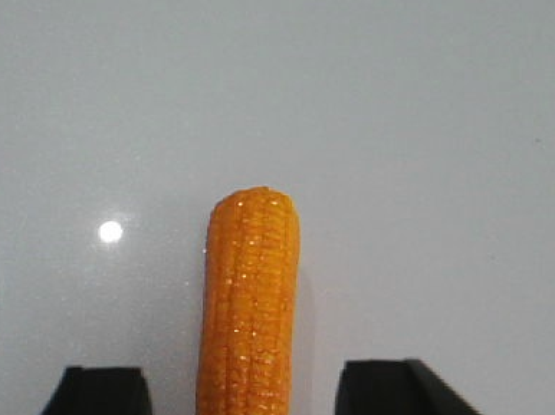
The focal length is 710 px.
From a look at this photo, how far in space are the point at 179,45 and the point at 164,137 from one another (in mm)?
73

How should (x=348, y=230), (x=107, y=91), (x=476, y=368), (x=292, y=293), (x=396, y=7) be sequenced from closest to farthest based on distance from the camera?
1. (x=292, y=293)
2. (x=476, y=368)
3. (x=348, y=230)
4. (x=107, y=91)
5. (x=396, y=7)

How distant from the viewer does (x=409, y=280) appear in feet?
1.176

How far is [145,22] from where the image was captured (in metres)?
0.451

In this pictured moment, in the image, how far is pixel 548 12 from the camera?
47.3 cm

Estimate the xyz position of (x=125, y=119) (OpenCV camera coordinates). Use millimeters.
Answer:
(-88, -51, 405)

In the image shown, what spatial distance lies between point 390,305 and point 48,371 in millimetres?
166

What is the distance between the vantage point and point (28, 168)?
383 mm

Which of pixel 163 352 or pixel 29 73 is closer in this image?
pixel 163 352

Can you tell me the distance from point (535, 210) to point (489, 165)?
35mm

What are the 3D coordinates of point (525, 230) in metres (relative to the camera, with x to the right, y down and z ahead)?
(0.128, 0.012, 0.379)

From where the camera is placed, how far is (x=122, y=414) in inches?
3.81

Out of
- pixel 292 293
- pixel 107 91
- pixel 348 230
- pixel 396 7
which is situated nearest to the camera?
pixel 292 293

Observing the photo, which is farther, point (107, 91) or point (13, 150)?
point (107, 91)

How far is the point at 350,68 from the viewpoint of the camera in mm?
437

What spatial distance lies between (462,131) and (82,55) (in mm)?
231

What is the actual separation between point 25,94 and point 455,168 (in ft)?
0.823

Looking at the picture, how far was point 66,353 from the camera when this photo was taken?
326 millimetres

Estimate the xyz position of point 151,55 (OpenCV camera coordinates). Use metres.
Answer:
(-0.078, -0.094, 0.435)

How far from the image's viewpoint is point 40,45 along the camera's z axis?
434 mm

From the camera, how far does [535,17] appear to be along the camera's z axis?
46.9 cm

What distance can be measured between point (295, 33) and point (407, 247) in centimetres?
16.4

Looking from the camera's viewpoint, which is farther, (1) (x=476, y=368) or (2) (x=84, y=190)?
(2) (x=84, y=190)
